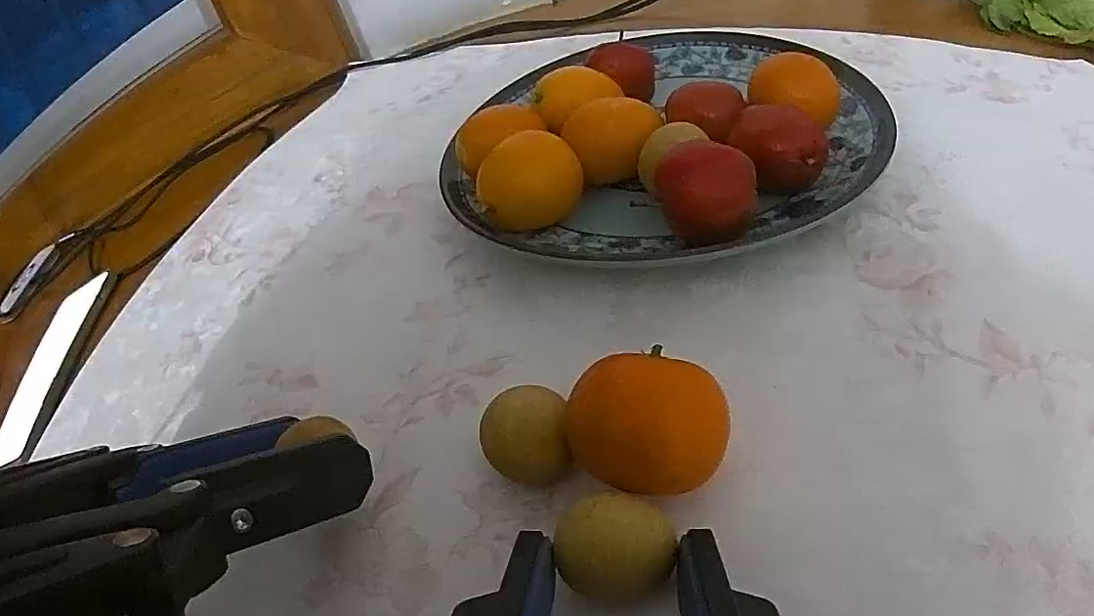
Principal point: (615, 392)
Give me the signed offset of the apple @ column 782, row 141 from the camera along each of the axes x right, y down, z forward, in inches. Answer: [2.0, -3.1, 6.6]
